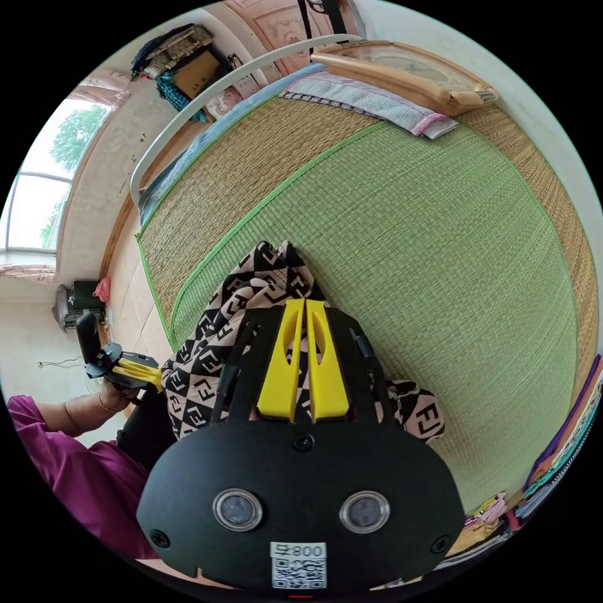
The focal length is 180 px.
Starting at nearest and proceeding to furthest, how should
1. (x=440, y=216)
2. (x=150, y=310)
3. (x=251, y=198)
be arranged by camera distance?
(x=440, y=216)
(x=251, y=198)
(x=150, y=310)

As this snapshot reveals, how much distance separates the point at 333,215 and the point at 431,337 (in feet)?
0.709

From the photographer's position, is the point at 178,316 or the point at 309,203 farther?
the point at 178,316

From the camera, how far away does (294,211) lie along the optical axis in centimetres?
24.7

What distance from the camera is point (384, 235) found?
214 millimetres

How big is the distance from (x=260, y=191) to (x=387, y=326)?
0.971 ft

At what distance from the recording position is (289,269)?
0.214 metres

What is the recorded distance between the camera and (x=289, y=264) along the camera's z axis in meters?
0.215

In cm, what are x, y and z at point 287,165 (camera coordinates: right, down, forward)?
(-3.1, -24.7, 25.0)

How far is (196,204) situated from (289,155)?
221 millimetres

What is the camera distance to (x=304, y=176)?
241 millimetres

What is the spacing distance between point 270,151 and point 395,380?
0.436 m

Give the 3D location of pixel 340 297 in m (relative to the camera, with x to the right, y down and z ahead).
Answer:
(0.046, -0.014, 0.233)

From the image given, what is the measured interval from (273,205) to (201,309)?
22.3cm

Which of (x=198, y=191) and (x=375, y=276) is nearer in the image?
(x=375, y=276)

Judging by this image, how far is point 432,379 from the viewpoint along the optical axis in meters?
0.200

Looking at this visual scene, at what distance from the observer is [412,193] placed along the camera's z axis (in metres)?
0.197

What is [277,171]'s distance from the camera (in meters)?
0.256

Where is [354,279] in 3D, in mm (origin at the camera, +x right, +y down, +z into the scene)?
(65, -37, 228)

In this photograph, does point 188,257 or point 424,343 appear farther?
point 188,257

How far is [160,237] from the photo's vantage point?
0.341m

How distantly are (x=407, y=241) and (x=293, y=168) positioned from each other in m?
0.220

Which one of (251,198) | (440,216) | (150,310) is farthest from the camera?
(150,310)
